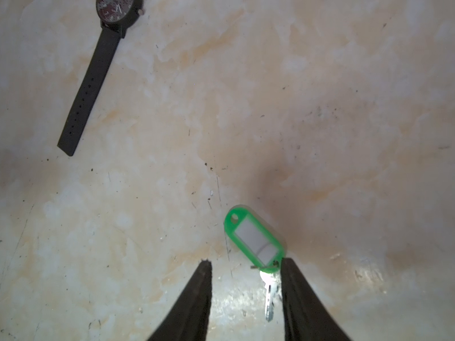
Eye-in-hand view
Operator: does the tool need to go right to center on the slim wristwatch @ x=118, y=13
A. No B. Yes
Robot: A.
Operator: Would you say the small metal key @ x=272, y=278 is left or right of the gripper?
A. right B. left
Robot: A.
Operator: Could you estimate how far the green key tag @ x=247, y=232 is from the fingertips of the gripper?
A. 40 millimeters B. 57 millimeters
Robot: A.
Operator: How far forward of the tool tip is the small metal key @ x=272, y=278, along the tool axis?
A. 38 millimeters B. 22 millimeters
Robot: B.
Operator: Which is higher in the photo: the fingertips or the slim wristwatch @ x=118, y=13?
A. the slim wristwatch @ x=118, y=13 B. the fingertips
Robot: A.
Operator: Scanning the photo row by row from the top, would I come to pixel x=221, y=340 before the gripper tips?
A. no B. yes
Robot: A.
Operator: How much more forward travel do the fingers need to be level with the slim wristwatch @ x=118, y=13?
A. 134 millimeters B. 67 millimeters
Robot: A.
